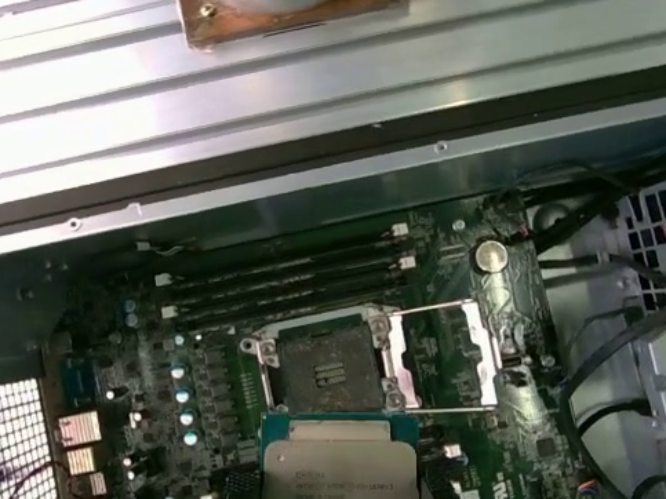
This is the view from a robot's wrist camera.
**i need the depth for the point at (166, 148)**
37.7 centimeters.

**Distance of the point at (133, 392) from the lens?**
33.3 centimeters.

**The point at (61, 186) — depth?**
37.1 centimeters.

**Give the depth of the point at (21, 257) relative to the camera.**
25.0 centimeters.

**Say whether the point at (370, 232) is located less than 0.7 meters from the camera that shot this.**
Yes.

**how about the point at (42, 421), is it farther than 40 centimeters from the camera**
No.

